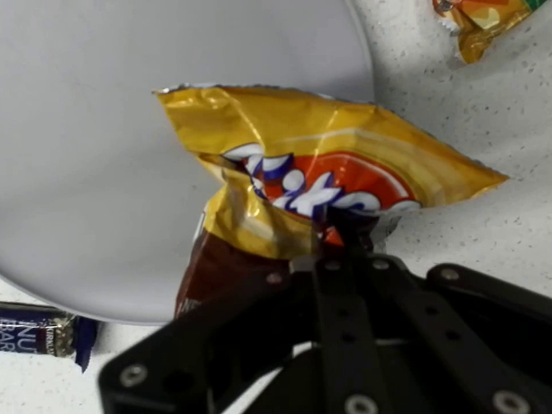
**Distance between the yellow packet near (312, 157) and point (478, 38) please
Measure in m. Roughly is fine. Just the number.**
0.14

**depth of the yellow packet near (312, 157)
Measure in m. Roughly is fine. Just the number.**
0.14

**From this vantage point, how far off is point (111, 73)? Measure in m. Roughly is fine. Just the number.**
0.22

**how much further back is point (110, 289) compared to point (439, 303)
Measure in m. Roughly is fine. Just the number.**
0.18

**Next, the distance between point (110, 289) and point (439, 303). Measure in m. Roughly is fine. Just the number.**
0.24

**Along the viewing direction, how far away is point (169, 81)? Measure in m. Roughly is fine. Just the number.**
0.23

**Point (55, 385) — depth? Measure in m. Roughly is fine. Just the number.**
0.33

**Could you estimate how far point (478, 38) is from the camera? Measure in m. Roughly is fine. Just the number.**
0.22

